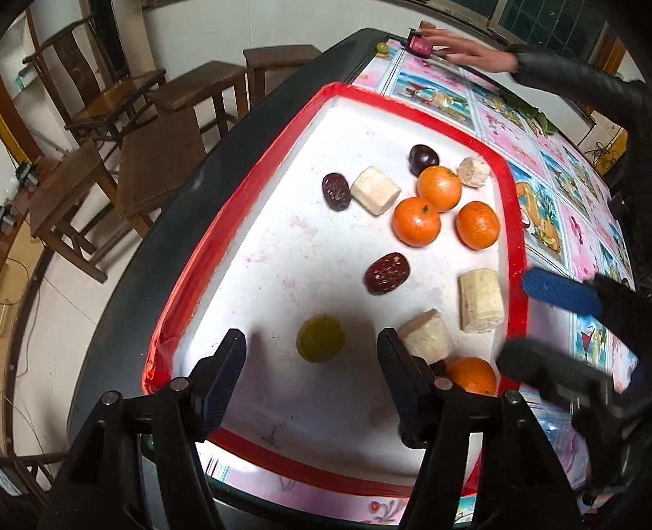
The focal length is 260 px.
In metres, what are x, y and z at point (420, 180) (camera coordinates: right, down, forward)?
(0.073, -0.064, 0.179)

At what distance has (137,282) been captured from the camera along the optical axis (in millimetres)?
137

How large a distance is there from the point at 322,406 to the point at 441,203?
158mm

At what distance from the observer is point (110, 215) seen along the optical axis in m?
0.941

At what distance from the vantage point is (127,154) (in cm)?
53.1

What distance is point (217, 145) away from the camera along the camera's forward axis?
0.638 ft

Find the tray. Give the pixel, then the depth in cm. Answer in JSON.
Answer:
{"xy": [439, 188], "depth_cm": 16.9}

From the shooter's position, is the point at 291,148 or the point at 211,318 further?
the point at 291,148

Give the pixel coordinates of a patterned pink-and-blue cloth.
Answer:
[573, 227]

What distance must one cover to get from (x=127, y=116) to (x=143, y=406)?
4.246ft

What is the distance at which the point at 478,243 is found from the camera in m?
0.166

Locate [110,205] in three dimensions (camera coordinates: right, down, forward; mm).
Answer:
(-974, -275, 834)

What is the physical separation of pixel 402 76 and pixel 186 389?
45.2 centimetres

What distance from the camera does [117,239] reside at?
80.7 cm

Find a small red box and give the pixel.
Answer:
[420,43]

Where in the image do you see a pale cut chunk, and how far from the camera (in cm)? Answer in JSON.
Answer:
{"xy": [376, 190], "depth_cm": 16.4}

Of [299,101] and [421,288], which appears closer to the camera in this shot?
[421,288]

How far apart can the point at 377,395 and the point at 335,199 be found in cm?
12.6

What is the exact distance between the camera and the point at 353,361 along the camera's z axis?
0.137 meters

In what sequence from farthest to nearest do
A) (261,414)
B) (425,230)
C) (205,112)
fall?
(205,112), (425,230), (261,414)

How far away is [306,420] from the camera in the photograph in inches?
4.72
